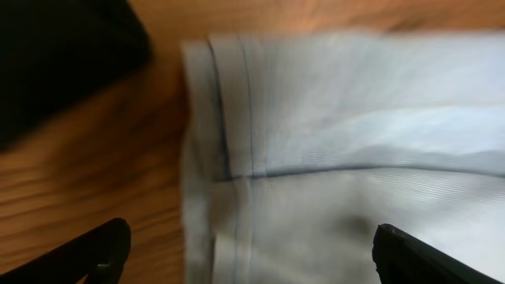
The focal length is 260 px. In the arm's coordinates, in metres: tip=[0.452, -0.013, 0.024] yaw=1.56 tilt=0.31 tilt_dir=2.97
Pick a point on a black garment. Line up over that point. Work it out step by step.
Black garment: pixel (74, 42)
Going straight down, the gripper lands at: (248, 205)
Offset right in the picture ~ -0.072 m
Offset up in the picture ~ 0.072 m
Picture right, in the arm's axes = (cos(yaw), sin(yaw)) = (cos(1.56), sin(1.56)) = (0.011, 1.000)
Picture up, in the arm's axes = (-sin(yaw), cos(yaw)) = (-1.000, 0.011)
Move = offset right * picture right + offset up * picture up = -0.072 * (0.011, 1.000) + 0.072 * (-1.000, 0.011) = (-0.073, -0.071) m
New position = tip + move = (0.452, -0.013) + (-0.073, -0.071) = (0.379, -0.084) m
Length of the move = sqrt((-0.073)**2 + (-0.071)**2) = 0.102 m
Lined up before moving (within 0.02 m)? 0.102 >= 0.02, so no
